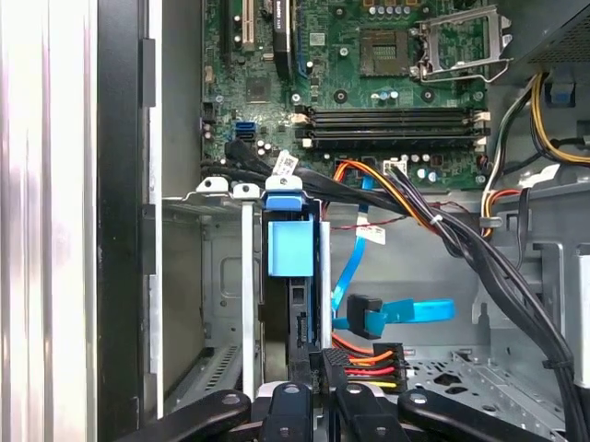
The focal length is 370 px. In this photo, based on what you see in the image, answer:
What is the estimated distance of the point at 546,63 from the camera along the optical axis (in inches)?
11.15

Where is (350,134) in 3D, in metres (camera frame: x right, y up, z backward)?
(0.049, 0.076, -0.307)

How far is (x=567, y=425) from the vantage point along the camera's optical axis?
18.9 centimetres

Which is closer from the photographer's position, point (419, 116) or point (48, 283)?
point (419, 116)

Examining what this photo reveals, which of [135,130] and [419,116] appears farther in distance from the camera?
[419,116]

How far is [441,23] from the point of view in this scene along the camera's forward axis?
307 millimetres

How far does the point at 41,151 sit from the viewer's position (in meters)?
0.341

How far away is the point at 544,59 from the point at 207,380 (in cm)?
33.8

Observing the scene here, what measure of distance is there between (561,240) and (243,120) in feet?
0.819

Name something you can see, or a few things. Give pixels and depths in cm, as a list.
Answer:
- disk (290, 250): 17.4 cm

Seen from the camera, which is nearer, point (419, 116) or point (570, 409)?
point (570, 409)

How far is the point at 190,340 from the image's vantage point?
0.902 ft

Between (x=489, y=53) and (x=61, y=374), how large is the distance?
18.49 inches

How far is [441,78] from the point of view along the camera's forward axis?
31.2 centimetres

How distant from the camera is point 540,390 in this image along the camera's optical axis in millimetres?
249

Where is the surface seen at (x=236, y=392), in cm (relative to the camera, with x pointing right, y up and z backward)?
(-1.7, -5.0, -10.7)

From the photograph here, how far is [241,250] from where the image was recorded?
1.080 ft

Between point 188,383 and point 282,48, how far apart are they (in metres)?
0.234
